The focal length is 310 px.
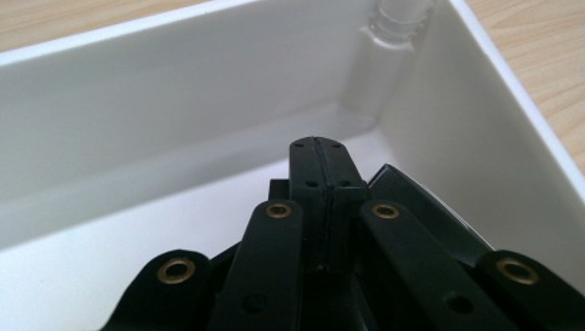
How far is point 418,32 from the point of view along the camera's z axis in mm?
114

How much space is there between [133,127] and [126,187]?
39 millimetres

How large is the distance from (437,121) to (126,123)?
0.126m

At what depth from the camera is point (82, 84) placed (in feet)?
0.339

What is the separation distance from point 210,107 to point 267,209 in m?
0.076

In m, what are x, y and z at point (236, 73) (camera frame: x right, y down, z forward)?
(-0.022, -0.037, 0.123)

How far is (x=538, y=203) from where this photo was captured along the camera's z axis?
0.291 ft

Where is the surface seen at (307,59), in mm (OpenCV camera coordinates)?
(6, -45, 130)

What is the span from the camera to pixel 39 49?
0.294 feet

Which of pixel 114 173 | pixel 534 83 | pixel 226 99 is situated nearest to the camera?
pixel 226 99

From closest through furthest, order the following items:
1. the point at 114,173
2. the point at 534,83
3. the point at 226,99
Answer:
the point at 226,99, the point at 114,173, the point at 534,83

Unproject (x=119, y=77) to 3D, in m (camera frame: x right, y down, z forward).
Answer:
(-0.059, -0.030, 0.106)

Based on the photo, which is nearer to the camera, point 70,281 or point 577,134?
point 70,281

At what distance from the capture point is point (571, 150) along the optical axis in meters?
0.169

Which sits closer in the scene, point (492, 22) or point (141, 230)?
point (141, 230)

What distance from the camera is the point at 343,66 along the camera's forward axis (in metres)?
0.141

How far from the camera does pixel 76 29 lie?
0.621 ft

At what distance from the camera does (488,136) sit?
99mm

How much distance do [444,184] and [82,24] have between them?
0.224 meters

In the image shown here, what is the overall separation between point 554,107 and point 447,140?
11.3 centimetres

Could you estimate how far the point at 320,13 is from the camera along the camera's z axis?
0.109m

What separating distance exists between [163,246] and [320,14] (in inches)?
4.87

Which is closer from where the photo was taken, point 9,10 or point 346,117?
point 346,117
